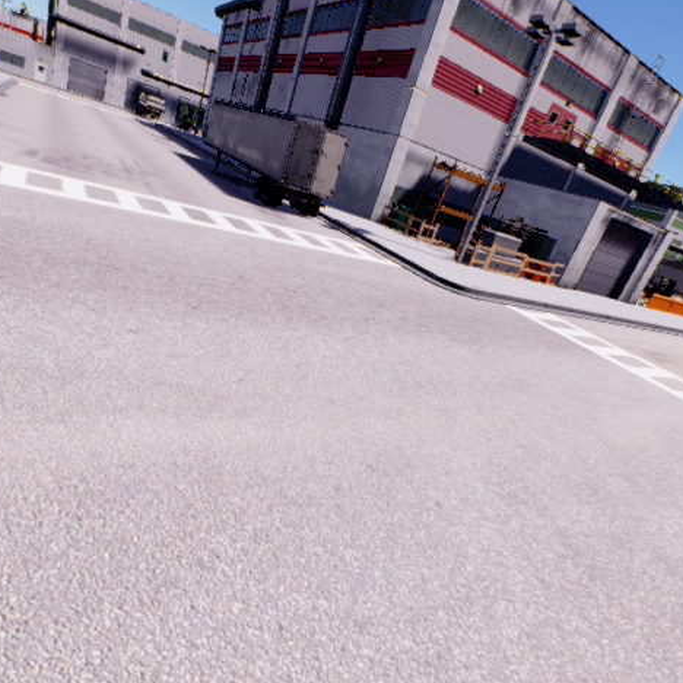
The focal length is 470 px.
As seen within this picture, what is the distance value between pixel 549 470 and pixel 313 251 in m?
10.7

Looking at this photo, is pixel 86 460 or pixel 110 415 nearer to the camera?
pixel 86 460

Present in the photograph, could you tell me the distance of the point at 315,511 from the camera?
4179 mm

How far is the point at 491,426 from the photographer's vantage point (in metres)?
7.08

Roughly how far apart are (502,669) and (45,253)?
8491mm

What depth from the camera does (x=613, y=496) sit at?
6.29m

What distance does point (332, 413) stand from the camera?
19.3 feet

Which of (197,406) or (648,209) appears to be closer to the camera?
(197,406)

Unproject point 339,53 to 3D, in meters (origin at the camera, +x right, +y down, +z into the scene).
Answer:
(-0.21, -20.10, 32.80)

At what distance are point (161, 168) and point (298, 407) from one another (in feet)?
68.0

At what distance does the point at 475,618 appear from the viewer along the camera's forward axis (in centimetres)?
367

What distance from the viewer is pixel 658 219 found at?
76864 millimetres

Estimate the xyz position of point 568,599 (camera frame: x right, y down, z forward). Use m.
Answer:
(2.02, 2.30, 4.21)

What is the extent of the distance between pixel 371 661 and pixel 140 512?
1.97 meters

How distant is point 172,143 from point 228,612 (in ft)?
142

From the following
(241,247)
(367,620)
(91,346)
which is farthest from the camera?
(241,247)

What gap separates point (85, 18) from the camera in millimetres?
67380

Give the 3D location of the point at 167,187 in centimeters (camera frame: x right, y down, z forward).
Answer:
(-674, -592, 1785)

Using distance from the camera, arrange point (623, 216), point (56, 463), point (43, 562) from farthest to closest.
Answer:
1. point (623, 216)
2. point (56, 463)
3. point (43, 562)

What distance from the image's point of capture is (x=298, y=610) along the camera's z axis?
3219 millimetres

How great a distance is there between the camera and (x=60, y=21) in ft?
215

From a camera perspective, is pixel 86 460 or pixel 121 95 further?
pixel 121 95

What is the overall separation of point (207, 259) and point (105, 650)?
892cm
